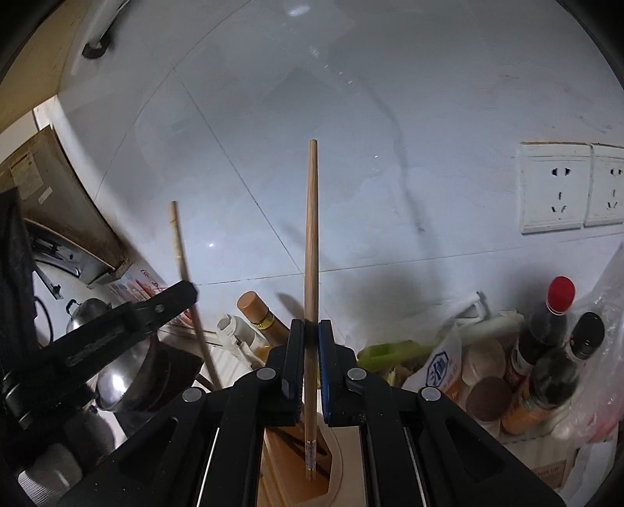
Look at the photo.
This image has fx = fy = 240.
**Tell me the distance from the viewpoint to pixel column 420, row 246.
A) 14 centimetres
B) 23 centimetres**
B

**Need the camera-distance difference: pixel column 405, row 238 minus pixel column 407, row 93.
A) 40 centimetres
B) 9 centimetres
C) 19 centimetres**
B

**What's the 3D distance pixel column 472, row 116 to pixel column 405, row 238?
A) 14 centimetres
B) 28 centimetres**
A

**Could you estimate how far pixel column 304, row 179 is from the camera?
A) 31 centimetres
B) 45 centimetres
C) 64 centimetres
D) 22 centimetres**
D

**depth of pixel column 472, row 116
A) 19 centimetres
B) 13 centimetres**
B

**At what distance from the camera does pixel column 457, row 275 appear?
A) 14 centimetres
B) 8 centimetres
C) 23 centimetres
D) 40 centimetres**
C

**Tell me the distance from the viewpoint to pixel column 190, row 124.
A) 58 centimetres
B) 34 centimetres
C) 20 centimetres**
C

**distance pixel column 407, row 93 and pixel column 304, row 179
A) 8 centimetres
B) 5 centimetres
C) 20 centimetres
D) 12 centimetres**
D

